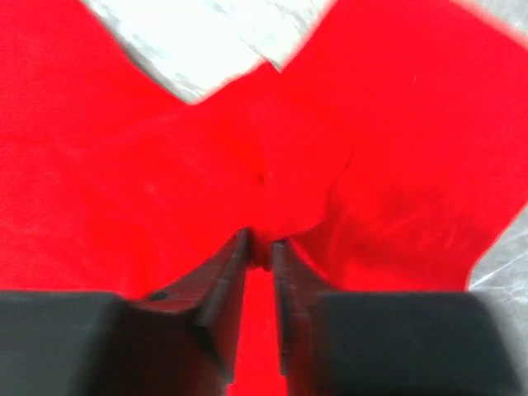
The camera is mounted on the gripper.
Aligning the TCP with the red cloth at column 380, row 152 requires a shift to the right.
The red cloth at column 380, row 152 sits 8 in from the camera.
